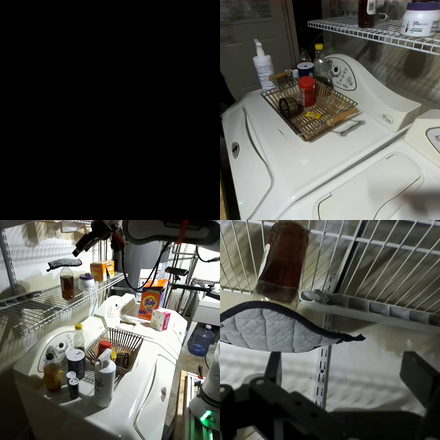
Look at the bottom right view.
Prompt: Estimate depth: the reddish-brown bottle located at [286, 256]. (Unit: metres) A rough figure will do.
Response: 0.32

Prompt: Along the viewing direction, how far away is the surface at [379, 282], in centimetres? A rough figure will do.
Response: 49

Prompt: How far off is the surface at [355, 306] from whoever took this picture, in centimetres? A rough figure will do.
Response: 53

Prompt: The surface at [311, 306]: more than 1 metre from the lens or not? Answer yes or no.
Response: no

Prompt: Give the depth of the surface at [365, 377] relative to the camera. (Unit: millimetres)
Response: 579

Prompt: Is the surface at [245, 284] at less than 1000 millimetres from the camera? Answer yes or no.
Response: yes

